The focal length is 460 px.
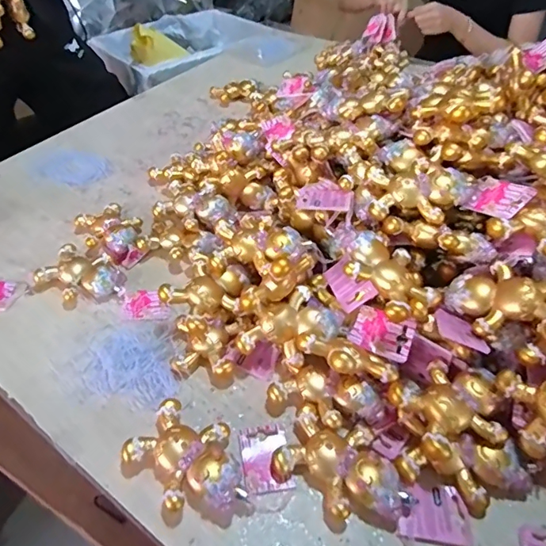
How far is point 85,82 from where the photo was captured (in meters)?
1.117

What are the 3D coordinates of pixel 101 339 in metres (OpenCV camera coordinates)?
(-0.202, 0.077, 0.539)

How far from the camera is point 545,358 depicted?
17.95 inches

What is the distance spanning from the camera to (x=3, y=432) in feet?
2.256

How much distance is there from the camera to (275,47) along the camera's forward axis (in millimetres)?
1191

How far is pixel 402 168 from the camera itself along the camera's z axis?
0.580 meters

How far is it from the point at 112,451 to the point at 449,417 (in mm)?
317

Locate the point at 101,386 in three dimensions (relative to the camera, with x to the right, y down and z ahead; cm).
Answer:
(-18.6, 12.0, 49.9)

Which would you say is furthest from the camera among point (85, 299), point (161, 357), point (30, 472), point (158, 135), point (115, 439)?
point (158, 135)

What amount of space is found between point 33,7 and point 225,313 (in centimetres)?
80.5

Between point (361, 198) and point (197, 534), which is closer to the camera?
point (197, 534)

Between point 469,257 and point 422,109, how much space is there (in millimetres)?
200

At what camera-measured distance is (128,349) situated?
519 mm

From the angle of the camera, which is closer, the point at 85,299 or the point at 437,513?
the point at 437,513

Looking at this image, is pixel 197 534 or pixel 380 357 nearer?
pixel 197 534

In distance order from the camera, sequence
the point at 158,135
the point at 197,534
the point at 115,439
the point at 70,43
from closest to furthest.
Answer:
the point at 197,534, the point at 115,439, the point at 158,135, the point at 70,43

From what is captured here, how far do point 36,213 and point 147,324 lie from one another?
0.314m

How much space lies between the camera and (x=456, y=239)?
49.2cm

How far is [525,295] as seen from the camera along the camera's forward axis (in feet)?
1.510

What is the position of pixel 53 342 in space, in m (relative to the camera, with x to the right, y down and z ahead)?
(-0.259, 0.081, 0.534)

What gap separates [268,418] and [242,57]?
93.0 centimetres

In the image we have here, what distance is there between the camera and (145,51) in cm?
112.6

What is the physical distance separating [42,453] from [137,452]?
0.350 meters
